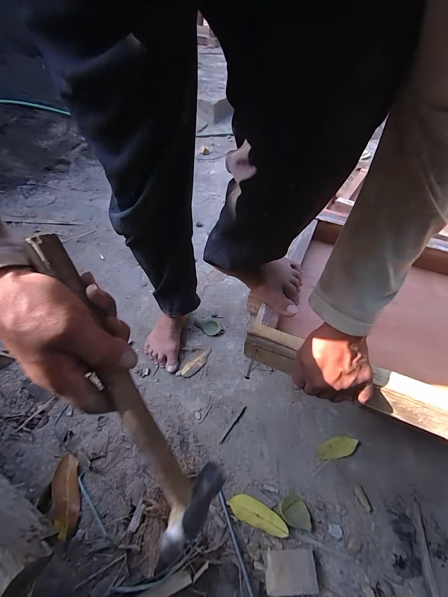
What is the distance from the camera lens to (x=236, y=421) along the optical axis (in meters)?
0.71

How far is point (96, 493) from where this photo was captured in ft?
1.66

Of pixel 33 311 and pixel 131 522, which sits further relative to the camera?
pixel 131 522

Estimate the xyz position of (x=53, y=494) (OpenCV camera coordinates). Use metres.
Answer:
(-0.318, 0.365, 0.499)

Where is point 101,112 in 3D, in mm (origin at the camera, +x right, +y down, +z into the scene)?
(-181, -276, 396)

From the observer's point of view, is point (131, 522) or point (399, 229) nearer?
point (399, 229)

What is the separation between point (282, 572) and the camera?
1.630 ft

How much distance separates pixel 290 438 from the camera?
68.7 centimetres

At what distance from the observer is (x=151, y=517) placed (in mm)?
495

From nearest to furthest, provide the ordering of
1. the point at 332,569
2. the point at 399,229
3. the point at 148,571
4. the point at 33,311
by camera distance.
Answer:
the point at 33,311, the point at 399,229, the point at 148,571, the point at 332,569

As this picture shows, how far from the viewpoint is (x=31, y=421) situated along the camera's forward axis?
60.5 centimetres

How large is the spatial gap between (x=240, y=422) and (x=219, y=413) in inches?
2.36

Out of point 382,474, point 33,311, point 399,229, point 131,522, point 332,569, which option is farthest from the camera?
point 382,474

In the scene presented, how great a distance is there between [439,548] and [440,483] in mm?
128

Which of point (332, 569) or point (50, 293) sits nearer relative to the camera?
point (50, 293)

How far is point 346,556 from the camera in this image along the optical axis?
550 mm

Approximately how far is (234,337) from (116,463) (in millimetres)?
455

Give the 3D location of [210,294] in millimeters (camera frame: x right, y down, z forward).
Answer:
(-50, -13, 971)

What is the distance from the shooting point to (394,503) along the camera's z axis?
24.13 inches

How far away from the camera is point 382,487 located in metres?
0.63

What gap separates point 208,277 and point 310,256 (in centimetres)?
46.4

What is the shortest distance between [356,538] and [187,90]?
894 mm

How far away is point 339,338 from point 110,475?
1.715 feet
